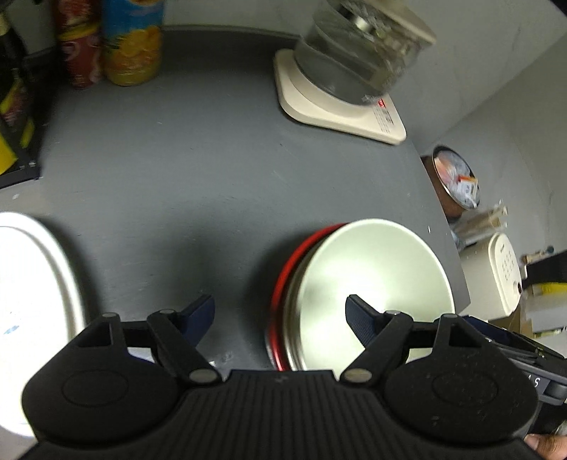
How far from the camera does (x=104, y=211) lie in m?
0.218

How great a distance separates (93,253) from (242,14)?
1.250 ft

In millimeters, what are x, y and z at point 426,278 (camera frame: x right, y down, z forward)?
(124, 36, 201)

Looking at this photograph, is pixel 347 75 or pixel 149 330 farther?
pixel 347 75

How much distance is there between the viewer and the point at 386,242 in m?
0.204

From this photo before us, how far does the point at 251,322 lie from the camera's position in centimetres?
23.7

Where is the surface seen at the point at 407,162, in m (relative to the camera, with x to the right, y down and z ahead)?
(0.214, -0.128, 0.401)

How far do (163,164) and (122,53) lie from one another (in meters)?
0.157

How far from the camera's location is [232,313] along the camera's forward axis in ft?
0.767

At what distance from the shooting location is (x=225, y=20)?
0.291 m

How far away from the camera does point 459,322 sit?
0.081 meters

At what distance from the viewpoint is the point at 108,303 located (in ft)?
0.641

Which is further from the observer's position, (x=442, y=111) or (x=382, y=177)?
(x=442, y=111)

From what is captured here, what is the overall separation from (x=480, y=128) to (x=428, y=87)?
32.9 centimetres

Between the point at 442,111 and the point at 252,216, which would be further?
the point at 442,111

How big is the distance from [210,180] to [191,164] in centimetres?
2.8

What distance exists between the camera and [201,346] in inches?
8.44

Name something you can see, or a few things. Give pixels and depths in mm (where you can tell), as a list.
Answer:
- red plate [283,279]
- table [198,170]: 267 mm
- pale green-white bowl [372,279]
- black rack [13,117]
- cream appliance [503,272]: 444 mm
- white oval plate [32,289]
